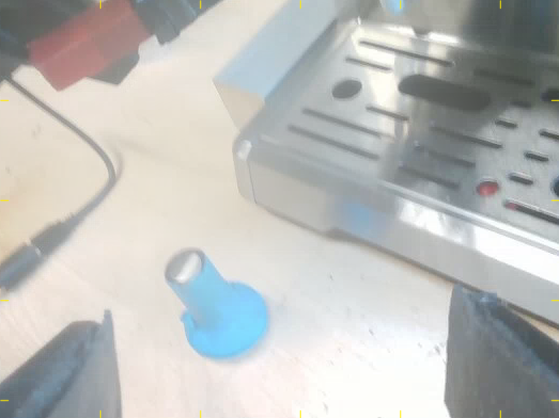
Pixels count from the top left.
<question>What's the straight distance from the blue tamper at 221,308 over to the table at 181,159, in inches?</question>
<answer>7.7 inches.</answer>
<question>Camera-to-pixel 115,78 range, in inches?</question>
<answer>12.1 inches.</answer>
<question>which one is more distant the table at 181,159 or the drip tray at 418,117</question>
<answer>The table.</answer>
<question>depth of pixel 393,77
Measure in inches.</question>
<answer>15.9 inches.</answer>
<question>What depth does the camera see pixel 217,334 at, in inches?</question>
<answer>14.3 inches.</answer>
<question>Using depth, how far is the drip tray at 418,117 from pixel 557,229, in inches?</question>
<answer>4.2 inches.</answer>
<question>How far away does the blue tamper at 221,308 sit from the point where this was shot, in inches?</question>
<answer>13.9 inches.</answer>
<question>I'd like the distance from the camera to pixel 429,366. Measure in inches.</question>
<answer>13.6 inches.</answer>
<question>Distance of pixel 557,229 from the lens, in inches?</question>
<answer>12.0 inches.</answer>
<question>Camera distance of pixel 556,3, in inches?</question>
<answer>13.5 inches.</answer>
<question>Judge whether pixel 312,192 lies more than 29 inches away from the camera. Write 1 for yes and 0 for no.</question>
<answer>0</answer>
